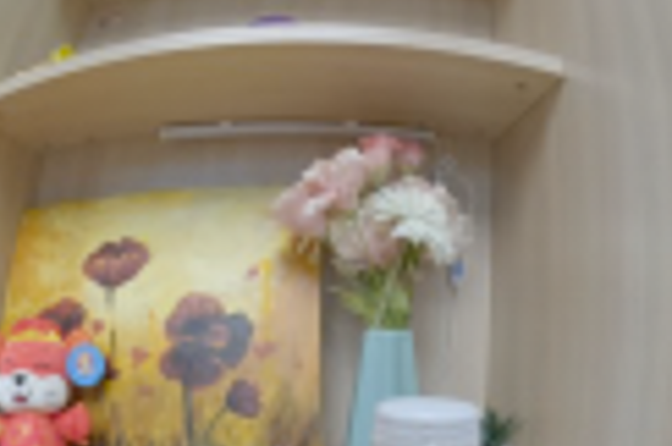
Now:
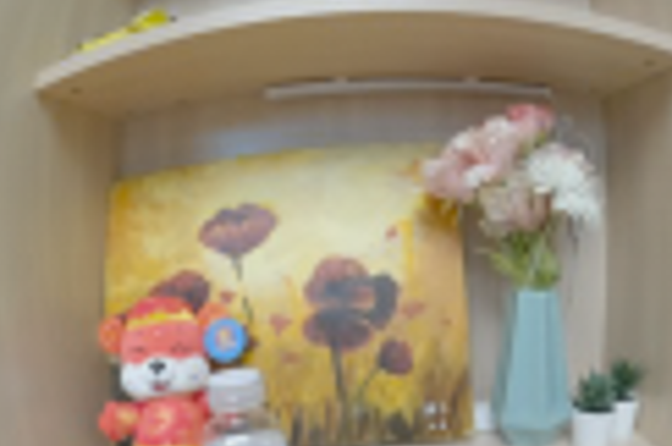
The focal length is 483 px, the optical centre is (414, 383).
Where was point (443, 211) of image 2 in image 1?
[300, 250]
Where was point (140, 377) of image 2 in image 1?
[5, 388]
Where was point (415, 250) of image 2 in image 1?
[273, 290]
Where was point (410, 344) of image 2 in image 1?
[260, 385]
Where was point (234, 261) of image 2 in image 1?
[108, 293]
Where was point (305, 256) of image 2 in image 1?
[170, 291]
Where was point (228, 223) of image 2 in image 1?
[109, 255]
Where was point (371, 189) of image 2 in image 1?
[239, 229]
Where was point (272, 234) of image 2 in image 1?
[144, 268]
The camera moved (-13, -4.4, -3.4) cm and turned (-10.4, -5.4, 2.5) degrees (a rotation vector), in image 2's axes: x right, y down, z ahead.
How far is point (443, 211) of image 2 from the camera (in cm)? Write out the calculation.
Same point in image 1: (300, 250)
Lens distortion: too large to triangulate
Estimated depth ≈ 59.0 cm
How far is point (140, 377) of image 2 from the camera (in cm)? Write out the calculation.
Same point in image 1: (5, 388)
Lens distortion: too large to triangulate
Estimated depth ≈ 47.9 cm
